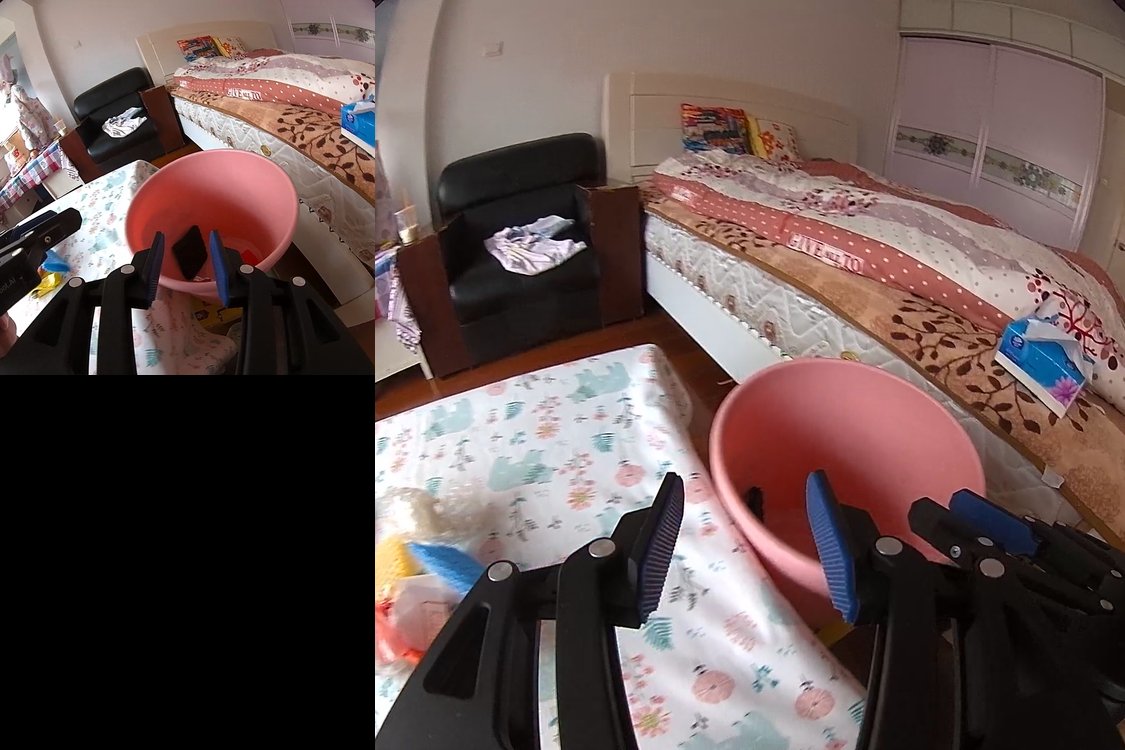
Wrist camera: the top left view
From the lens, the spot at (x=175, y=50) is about 1413mm away.
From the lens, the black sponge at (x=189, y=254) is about 349mm away.
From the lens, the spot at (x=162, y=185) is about 295mm away.
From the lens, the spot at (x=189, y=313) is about 264mm away.
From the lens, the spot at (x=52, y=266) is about 201mm away.
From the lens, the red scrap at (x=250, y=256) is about 329mm away.
